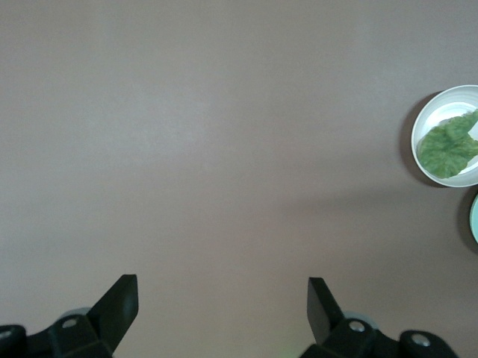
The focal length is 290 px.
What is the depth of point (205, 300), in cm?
66.5
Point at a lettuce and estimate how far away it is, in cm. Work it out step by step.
Pixel: (447, 148)
Edge pixels: (442, 124), (465, 167)
Span in the image = sqrt((465 - 442)^2 + (167 - 124)^2) = 49 px
True span ≈ 10.2 cm
Distance from the camera = focal length * true span / span in the image = 290 * 10.2 / 49 = 60.4 cm
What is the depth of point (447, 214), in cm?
61.1
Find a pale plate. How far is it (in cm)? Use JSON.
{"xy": [457, 101], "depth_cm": 56.8}
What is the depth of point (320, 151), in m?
0.604
